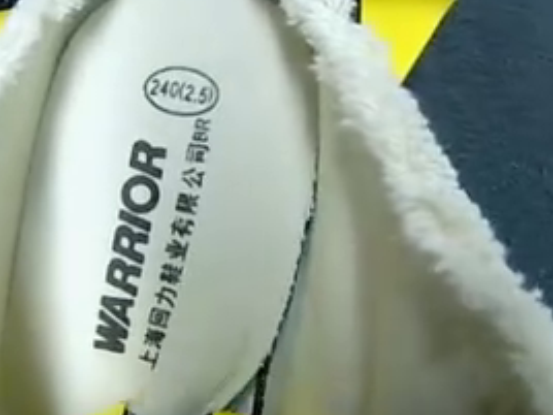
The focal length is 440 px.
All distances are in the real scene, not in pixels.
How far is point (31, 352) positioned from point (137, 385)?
28 mm

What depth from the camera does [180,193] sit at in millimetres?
96

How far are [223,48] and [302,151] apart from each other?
0.099 ft

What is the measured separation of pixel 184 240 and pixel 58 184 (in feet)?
0.108

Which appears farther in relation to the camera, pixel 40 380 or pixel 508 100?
pixel 508 100

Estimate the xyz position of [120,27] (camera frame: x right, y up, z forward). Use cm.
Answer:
(-3.6, 4.5, 9.7)

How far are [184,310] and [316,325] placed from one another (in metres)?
0.030

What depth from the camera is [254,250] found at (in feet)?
0.317

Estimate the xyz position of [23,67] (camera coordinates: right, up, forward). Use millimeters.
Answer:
(-46, 28, 70)

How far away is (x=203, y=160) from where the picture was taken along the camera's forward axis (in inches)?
3.81

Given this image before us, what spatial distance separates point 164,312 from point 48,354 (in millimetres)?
31

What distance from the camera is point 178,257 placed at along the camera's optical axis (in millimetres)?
95

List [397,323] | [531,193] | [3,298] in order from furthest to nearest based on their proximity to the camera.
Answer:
[531,193] > [3,298] > [397,323]

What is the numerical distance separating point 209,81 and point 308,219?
3.9 centimetres

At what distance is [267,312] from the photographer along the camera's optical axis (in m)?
0.096

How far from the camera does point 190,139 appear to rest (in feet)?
0.318

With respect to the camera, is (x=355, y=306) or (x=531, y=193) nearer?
(x=355, y=306)

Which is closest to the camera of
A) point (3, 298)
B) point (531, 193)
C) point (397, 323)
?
point (397, 323)

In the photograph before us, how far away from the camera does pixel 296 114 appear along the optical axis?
0.099m

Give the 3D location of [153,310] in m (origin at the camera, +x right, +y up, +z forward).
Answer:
(-0.028, -0.024, 0.094)

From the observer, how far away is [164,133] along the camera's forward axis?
9.6 centimetres

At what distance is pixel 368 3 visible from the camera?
3.05 inches

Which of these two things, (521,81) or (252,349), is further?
(521,81)
